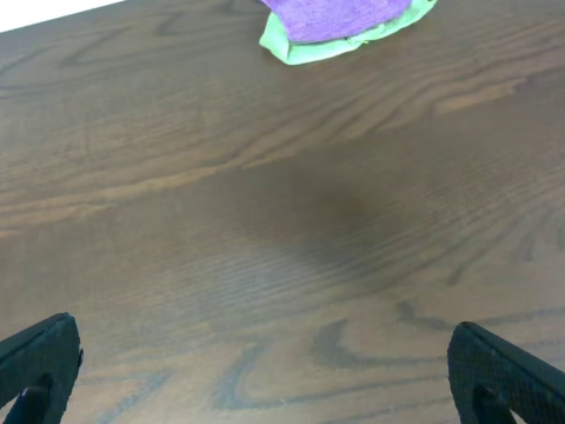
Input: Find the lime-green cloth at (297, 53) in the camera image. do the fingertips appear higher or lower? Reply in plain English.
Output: In the camera image, the fingertips appear lower than the lime-green cloth at (297, 53).
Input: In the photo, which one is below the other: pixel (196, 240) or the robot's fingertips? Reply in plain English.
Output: The robot's fingertips appear below pixel (196, 240) in the photo.
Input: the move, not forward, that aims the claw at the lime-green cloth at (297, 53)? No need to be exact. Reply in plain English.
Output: Move the gripper 0.04 meters to the right and 0.05 meters up.
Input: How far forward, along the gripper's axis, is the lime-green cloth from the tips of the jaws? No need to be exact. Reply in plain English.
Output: 0.44 meters ahead.
